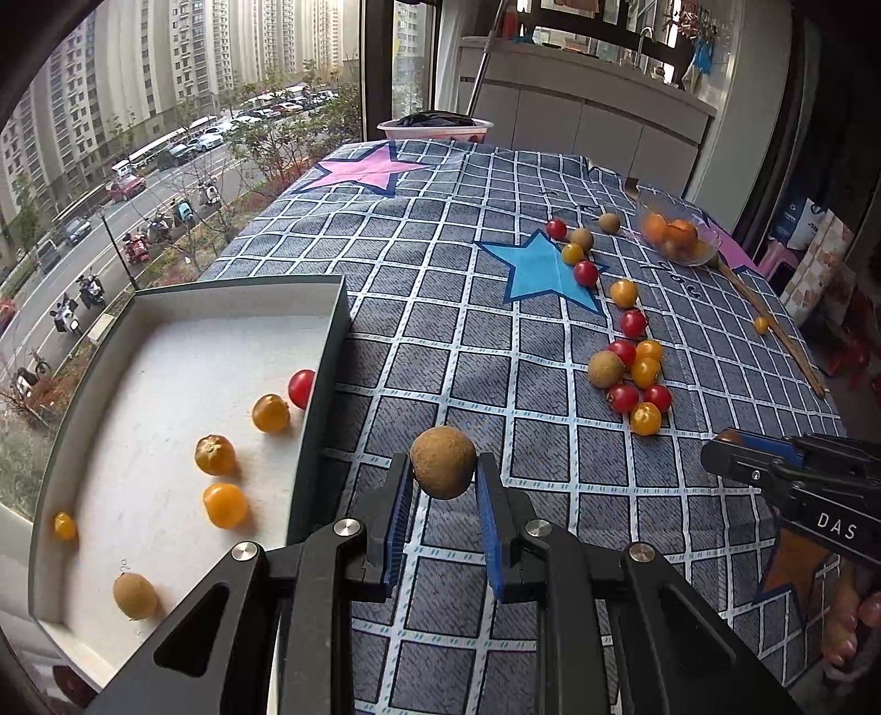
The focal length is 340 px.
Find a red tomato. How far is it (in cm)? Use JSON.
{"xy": [301, 383], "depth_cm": 17.2}
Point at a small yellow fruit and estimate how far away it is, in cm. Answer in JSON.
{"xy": [622, 291], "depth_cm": 24.9}
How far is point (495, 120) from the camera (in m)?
1.216
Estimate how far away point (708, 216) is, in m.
0.460
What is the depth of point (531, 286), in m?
0.266
